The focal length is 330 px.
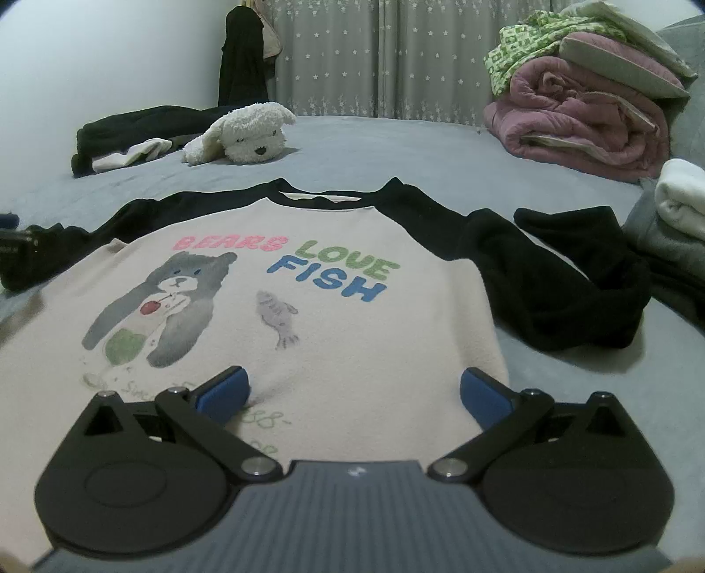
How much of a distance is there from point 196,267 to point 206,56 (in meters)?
2.483

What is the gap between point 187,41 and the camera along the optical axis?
1.520m

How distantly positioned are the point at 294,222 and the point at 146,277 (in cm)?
13.6

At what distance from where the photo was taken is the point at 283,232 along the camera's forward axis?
0.879ft

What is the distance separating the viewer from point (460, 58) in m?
1.667

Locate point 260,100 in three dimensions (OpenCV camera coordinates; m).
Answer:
(-0.734, -1.487, 2.127)

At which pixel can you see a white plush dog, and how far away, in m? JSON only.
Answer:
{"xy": [247, 135], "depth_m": 0.517}

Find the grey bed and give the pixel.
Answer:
(397, 146)

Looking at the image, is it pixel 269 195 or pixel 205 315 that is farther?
pixel 269 195

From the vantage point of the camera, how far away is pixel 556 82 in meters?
0.570

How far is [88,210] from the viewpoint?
15.06 inches

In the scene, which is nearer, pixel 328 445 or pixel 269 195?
pixel 328 445

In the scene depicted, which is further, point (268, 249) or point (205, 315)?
point (268, 249)

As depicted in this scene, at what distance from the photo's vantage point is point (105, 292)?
202 mm

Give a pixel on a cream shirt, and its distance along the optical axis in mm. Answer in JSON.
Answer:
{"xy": [335, 348], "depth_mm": 158}

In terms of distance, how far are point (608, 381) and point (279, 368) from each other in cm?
17.2

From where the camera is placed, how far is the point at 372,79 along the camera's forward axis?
1910 mm

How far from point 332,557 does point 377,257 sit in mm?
209

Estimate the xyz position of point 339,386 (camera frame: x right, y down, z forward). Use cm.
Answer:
(-0.7, 4.0, 13.9)

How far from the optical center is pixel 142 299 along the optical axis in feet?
0.635
